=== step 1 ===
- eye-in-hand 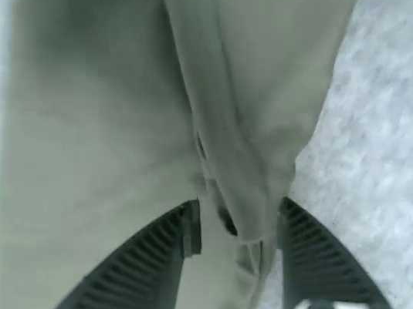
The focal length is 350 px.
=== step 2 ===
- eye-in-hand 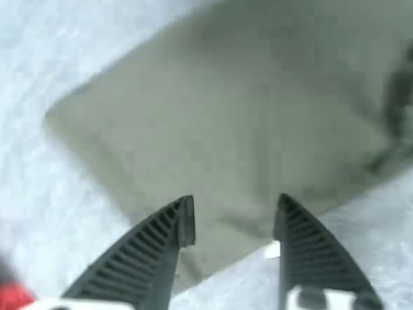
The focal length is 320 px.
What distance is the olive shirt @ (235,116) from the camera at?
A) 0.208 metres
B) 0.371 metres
A
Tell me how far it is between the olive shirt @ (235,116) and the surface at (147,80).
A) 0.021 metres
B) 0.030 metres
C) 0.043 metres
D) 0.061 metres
D
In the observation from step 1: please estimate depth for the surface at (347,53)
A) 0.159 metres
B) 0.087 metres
A
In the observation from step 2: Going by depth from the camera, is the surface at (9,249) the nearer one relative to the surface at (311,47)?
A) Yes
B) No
B
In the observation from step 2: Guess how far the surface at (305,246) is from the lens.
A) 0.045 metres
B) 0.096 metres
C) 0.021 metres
B
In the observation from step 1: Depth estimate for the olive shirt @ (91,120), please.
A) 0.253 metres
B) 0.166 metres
B
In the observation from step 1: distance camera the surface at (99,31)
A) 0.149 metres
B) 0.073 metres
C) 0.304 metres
A
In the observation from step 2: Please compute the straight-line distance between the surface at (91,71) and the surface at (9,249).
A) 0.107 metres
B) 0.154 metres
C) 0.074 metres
B
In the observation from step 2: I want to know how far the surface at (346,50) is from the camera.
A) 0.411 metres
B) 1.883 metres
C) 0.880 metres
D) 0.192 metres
D
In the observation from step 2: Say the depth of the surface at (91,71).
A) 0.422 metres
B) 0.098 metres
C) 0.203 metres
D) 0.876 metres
C
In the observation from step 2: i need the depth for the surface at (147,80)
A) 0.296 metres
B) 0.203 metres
B
